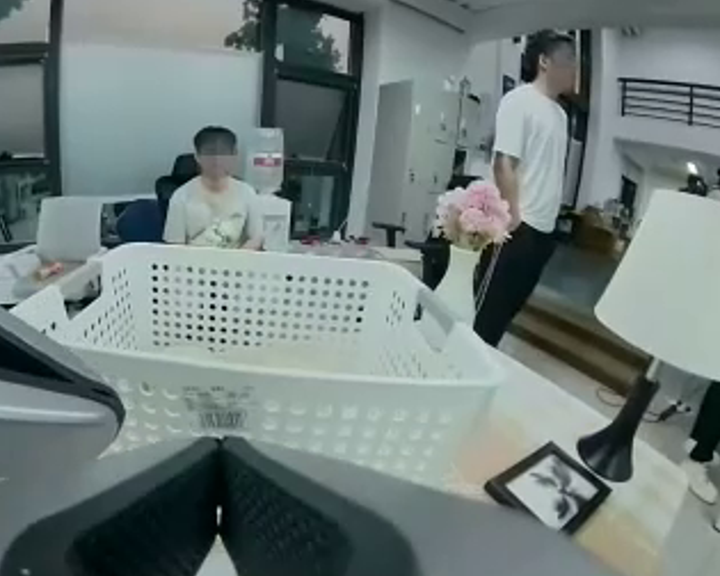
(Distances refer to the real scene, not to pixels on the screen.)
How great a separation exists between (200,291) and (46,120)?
2492mm

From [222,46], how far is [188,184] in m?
1.557

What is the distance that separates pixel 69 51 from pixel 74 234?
139.3 cm

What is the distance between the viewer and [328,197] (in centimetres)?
341.3

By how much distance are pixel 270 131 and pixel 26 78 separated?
6.081ft

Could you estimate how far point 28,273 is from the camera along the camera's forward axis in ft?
4.587

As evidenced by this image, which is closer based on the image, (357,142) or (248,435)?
(248,435)

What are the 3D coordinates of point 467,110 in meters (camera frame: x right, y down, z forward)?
(1.047, -1.555, 3.068)

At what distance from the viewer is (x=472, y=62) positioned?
3.560 meters

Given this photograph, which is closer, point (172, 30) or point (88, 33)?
point (88, 33)

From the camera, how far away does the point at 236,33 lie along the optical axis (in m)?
2.261

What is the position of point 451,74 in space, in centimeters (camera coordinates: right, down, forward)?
(107.1, -215.5, 340.9)

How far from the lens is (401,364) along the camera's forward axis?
38.4cm

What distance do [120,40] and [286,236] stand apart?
6.374 feet

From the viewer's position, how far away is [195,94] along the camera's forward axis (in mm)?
2221

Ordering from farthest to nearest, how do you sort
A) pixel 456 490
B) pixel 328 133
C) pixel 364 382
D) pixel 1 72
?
pixel 328 133 → pixel 1 72 → pixel 456 490 → pixel 364 382

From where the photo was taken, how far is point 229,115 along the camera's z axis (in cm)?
244.9

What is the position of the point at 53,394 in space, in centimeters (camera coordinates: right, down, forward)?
(-9.6, 3.8, 8.0)

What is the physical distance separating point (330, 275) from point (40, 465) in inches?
14.71

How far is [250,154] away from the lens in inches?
84.22

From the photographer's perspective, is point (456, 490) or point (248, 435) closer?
point (248, 435)

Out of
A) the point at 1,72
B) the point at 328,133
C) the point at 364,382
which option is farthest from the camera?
the point at 328,133

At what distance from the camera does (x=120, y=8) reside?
64.32 inches
